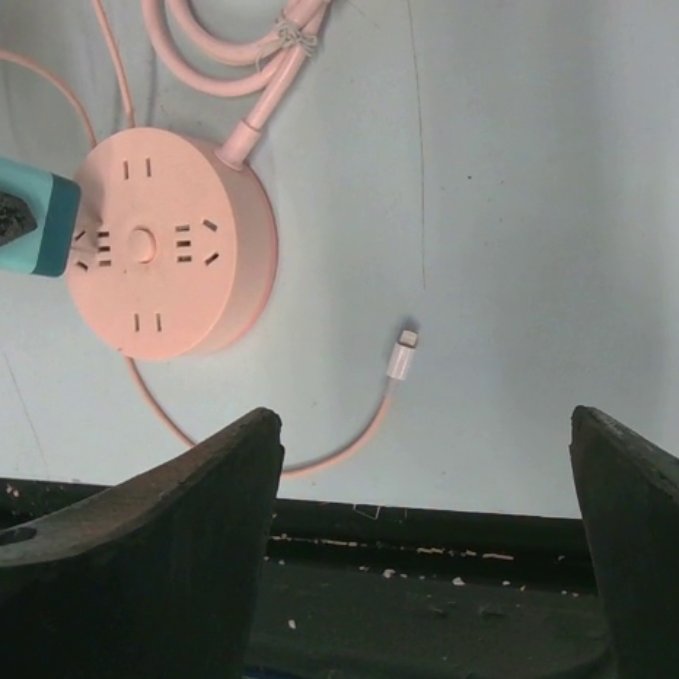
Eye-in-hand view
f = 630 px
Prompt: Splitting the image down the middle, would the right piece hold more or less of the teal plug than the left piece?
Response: less

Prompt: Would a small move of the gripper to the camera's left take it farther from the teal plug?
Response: no

